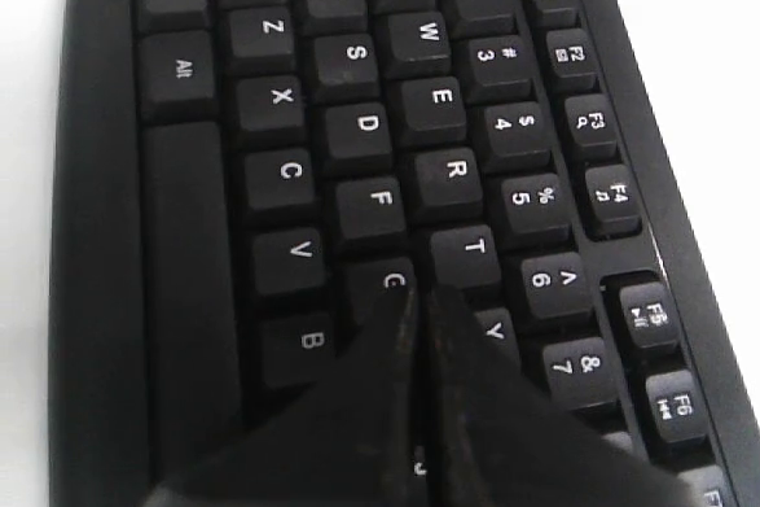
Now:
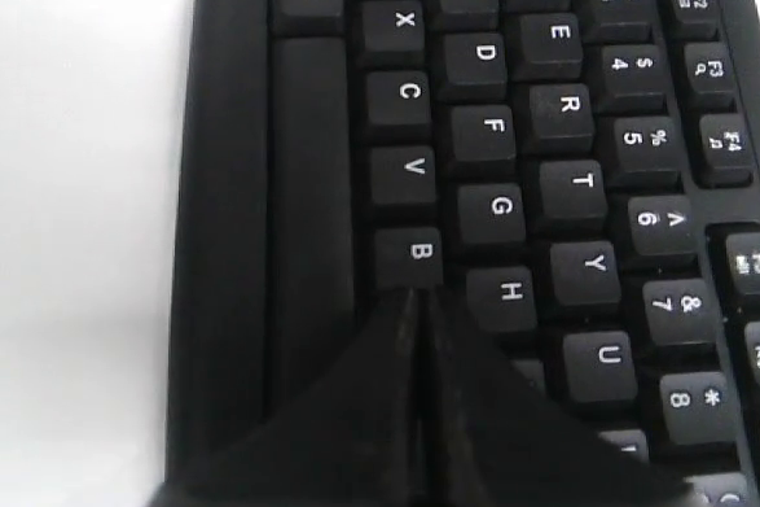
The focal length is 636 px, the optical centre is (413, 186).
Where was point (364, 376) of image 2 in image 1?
on the gripper
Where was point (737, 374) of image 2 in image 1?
[642, 426]
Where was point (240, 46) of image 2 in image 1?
[107, 137]
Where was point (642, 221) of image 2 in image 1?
[537, 282]
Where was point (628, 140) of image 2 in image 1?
[517, 201]
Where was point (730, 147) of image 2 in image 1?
[617, 198]
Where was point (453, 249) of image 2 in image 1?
[347, 334]
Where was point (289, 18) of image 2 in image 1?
[158, 105]
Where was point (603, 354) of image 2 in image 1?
hidden
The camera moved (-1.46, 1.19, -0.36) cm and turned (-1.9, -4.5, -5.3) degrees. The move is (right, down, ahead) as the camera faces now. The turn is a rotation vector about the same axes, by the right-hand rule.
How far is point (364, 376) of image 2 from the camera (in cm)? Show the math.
In image 1: it moves with the camera, so can't triangulate
Depth by eye ~ 8.2 cm
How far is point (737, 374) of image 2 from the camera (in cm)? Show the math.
In image 1: (642, 426)
Lens distortion: small
Without the rotation = (642, 426) rotated by (1.9, 4.5, 5.3) degrees = (674, 432)
Parallax in x = 674 - 737 = -63 px
Pixels from centre = 674 - 413 = 261 px
Depth = (focal length * move right - pixels from centre * move ahead) / parallax = (636 * (-1.46) - 261 * (-0.36)) / (-63) = (-928.56 - (-93.96)) / (-63) = -834.6 / (-63) = 13.2 cm
